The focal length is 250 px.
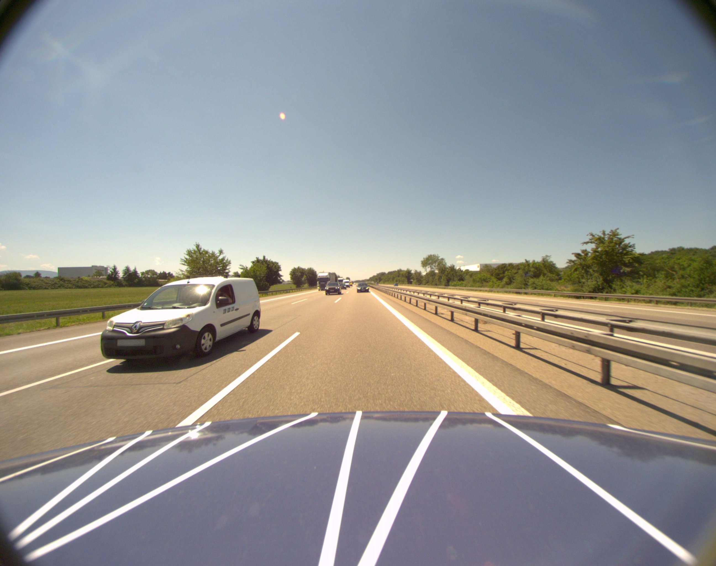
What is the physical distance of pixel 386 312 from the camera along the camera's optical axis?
13460mm

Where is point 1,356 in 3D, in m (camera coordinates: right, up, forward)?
(-9.45, -1.87, 6.63)

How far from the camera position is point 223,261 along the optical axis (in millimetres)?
31105

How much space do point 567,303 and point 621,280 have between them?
916 centimetres

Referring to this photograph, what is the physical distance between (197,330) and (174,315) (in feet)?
2.54

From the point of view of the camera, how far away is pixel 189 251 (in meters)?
28.3

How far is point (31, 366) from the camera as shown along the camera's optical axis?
5.75 m

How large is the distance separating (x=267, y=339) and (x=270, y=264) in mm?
46365

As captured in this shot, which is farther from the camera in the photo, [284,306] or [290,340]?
[284,306]

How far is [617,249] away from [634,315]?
17.3 meters

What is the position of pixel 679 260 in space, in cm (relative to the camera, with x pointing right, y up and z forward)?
(2688, 212, 2109)

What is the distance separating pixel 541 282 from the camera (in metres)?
35.0

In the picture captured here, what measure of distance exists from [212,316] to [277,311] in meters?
9.69

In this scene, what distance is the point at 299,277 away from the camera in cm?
7882

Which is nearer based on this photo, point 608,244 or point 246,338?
point 246,338

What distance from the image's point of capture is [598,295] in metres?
23.6

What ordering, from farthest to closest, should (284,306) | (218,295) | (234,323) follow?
(284,306) → (234,323) → (218,295)

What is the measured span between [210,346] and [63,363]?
3.58 meters

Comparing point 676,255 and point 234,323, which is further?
point 676,255

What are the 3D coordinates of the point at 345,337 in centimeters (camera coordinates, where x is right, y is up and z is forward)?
(-42, -156, 764)

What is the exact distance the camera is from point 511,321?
35.1 feet

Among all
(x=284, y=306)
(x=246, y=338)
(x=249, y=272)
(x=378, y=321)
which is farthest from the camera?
(x=249, y=272)

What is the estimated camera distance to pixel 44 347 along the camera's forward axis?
7.71 m
